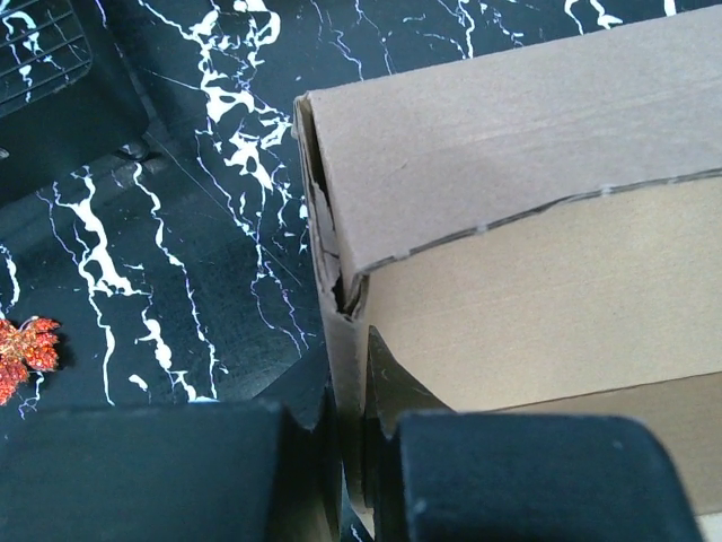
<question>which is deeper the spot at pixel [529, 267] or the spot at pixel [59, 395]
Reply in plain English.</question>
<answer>The spot at pixel [59, 395] lies farther out.</answer>
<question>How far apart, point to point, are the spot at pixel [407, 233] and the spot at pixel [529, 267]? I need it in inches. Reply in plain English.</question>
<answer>They're about 4.0 in apart.</answer>
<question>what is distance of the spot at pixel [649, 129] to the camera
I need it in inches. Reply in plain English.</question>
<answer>I'd say 3.0 in.</answer>
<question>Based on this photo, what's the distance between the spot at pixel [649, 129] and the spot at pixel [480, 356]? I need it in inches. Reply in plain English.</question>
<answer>Approximately 4.8 in.</answer>
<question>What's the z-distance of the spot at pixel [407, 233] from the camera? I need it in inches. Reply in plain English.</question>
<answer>I'd say 2.6 in.</answer>
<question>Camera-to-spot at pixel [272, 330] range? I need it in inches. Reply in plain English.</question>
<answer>Roughly 9.3 in from the viewpoint.</answer>
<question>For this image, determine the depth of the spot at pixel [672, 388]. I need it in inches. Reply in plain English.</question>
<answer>8.4 in, roughly.</answer>
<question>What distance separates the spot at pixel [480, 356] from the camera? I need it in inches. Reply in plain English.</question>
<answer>Roughly 7.1 in from the viewpoint.</answer>
